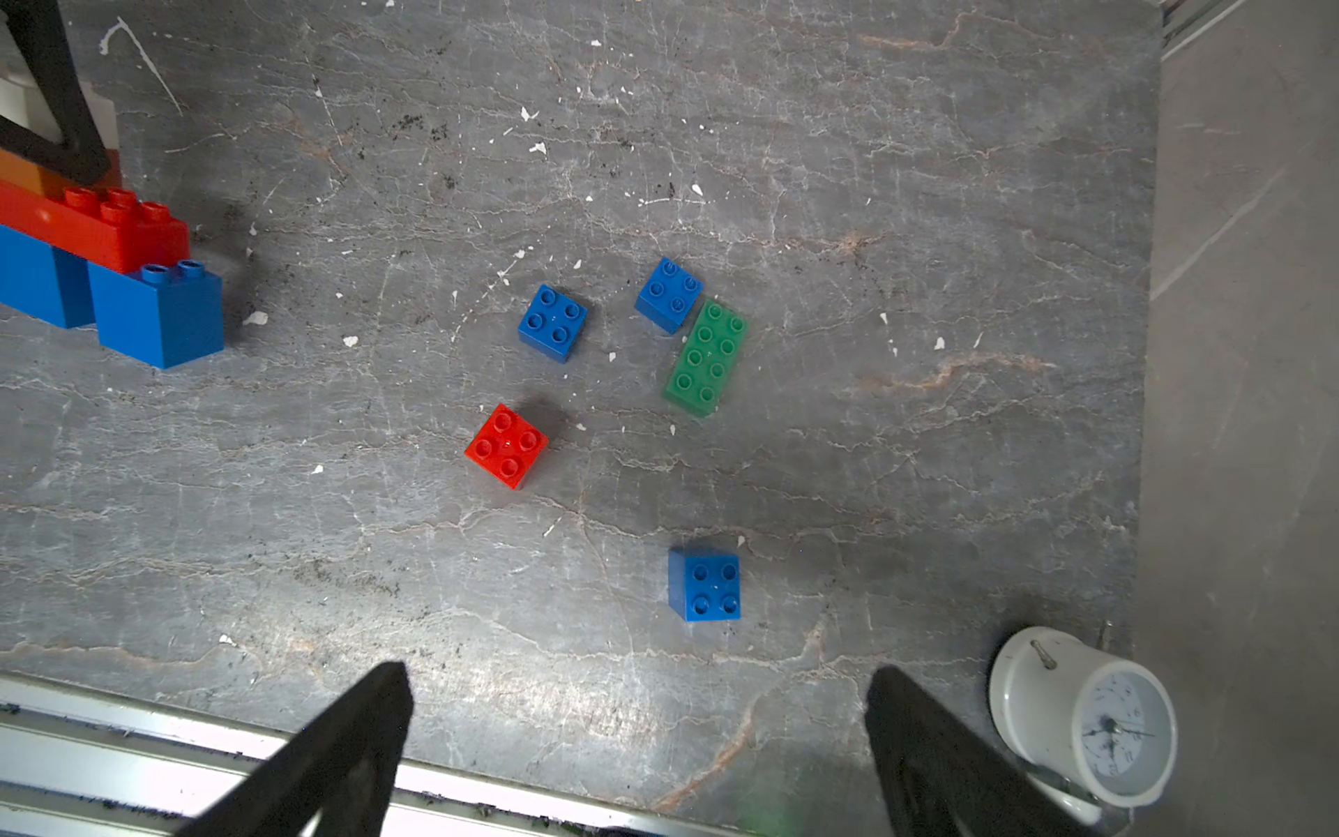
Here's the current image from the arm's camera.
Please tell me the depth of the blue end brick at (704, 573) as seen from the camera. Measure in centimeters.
That's 25.6 centimeters.

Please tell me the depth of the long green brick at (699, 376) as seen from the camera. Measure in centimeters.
That's 29.4 centimeters.

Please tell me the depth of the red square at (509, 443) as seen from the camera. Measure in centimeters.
That's 25.0 centimeters.

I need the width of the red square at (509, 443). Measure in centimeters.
Around 3.2 centimeters, I'd say.

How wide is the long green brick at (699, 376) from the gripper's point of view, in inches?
The long green brick at (699, 376): about 1.3 inches.

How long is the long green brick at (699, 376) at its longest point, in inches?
around 2.7 inches

